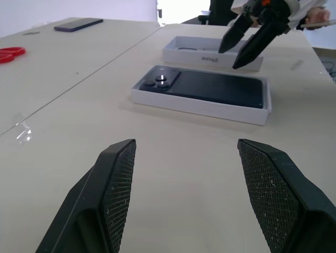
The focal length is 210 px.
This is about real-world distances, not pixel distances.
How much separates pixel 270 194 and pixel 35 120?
0.934ft

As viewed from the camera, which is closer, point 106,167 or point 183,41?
point 106,167

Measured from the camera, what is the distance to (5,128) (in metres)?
0.253

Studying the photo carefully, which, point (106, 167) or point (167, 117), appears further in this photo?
point (167, 117)

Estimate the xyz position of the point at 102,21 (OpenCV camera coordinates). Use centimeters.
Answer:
(-24.3, -38.3, 74.1)

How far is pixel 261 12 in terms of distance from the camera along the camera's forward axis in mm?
277

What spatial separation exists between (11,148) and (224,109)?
0.245 metres

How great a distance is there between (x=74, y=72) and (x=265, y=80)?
1.059ft

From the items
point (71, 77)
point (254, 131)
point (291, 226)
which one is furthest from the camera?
point (71, 77)

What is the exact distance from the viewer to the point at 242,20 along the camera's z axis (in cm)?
30.7

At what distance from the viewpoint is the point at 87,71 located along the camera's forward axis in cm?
37.7

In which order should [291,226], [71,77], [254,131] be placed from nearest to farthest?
[291,226] < [254,131] < [71,77]

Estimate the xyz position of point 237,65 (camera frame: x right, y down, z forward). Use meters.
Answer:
(0.106, -0.097, 0.321)

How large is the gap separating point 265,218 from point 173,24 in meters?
0.733

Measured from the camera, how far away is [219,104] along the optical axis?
0.243 m

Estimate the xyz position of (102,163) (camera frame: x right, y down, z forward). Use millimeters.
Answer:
(-23, 13, 72)

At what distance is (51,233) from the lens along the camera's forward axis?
5.4cm

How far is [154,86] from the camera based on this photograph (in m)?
0.278

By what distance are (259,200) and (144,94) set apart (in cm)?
21.4

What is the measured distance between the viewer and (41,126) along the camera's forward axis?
25.2cm

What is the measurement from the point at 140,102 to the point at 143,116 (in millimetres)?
26

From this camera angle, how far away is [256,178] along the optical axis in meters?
0.084

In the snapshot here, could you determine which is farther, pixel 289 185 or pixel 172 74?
pixel 172 74
